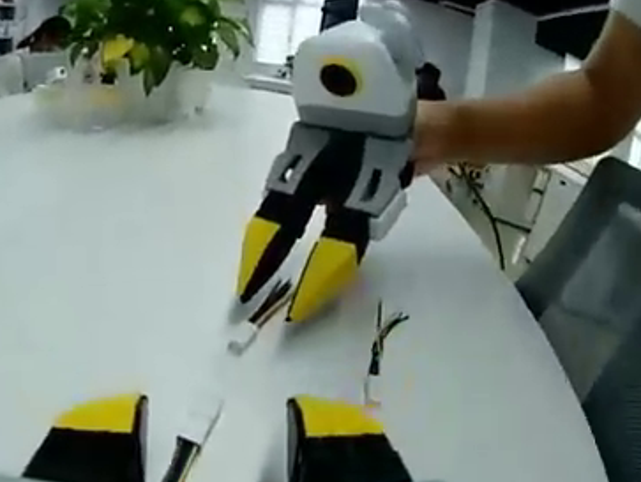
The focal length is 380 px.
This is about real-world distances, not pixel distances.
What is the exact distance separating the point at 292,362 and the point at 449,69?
5.963 meters

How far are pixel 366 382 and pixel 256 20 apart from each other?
5.948 m

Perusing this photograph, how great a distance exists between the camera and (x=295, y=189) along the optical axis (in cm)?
22.8

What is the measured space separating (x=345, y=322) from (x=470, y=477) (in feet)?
0.424

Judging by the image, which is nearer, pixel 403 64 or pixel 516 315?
pixel 403 64

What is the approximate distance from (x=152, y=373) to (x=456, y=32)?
6.207 metres

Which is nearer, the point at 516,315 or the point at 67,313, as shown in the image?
the point at 67,313

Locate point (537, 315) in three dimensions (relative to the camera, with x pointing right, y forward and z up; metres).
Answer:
(0.223, 0.323, -0.073)

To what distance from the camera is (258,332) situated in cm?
20.7

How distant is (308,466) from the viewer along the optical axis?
0.252 ft

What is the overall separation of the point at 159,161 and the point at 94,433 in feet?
1.423

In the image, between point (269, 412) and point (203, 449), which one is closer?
point (203, 449)

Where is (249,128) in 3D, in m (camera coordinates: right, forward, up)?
(-0.145, 0.763, 0.242)

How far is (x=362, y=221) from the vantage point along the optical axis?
211 millimetres

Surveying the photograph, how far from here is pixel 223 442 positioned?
5.48 inches

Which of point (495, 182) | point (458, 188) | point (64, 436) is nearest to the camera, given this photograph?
point (64, 436)

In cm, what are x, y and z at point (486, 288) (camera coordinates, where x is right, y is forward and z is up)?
(16.3, 33.4, -4.6)

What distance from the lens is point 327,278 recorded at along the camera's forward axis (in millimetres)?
198

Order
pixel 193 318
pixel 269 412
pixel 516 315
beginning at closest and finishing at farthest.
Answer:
pixel 269 412 → pixel 193 318 → pixel 516 315

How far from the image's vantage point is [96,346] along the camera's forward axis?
0.529 feet

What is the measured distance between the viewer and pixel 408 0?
479.5cm

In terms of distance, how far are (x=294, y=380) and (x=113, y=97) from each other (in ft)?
1.949

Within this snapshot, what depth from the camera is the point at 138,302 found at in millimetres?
202
